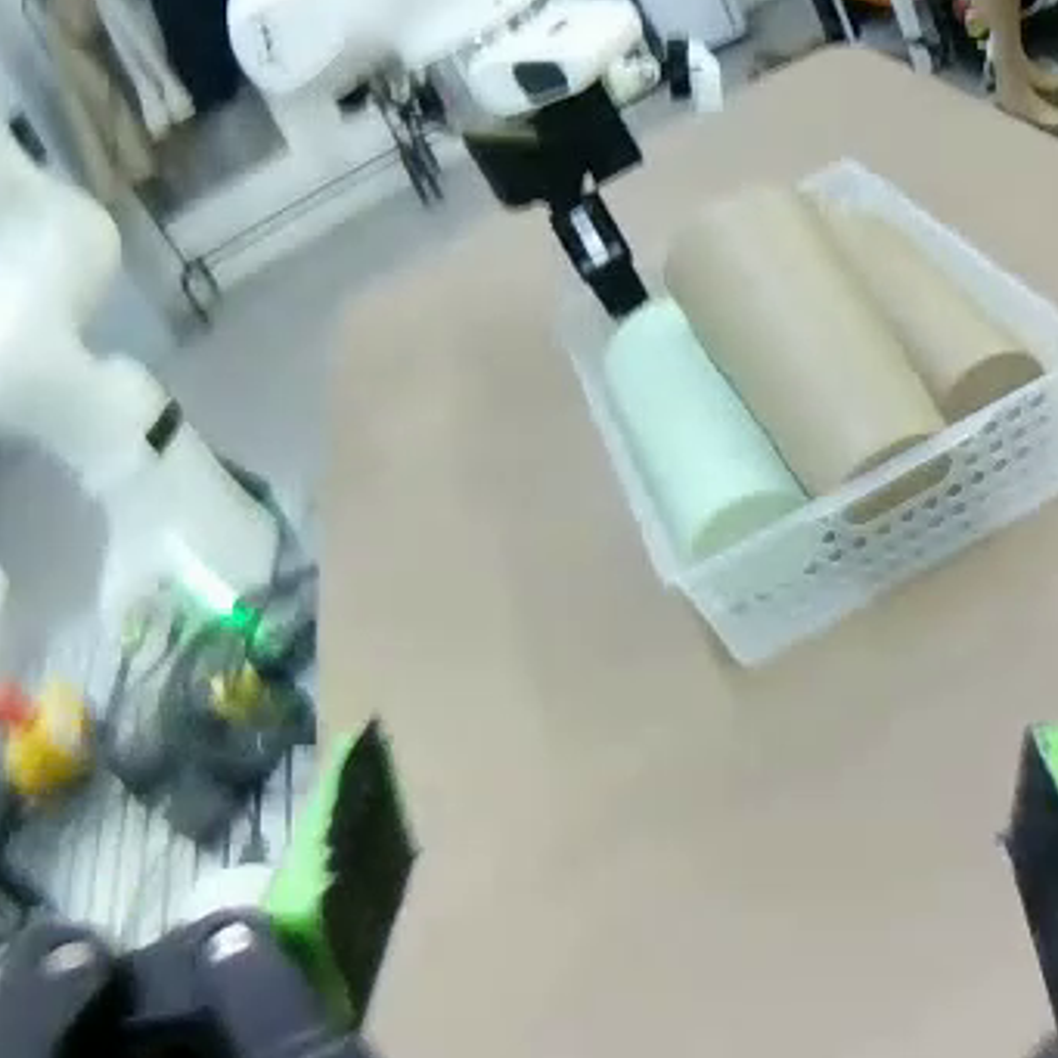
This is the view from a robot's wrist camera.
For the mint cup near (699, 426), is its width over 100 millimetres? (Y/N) N
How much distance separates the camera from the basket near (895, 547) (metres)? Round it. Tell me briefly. The range from the camera to the basket near (895, 547) is 0.49 metres.
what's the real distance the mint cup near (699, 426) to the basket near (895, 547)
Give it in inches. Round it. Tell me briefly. Between the mint cup near (699, 426) and the basket near (895, 547), the distance is 4 inches.
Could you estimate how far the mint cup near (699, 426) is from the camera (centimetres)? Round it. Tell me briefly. The mint cup near (699, 426) lies at roughly 52 centimetres from the camera.
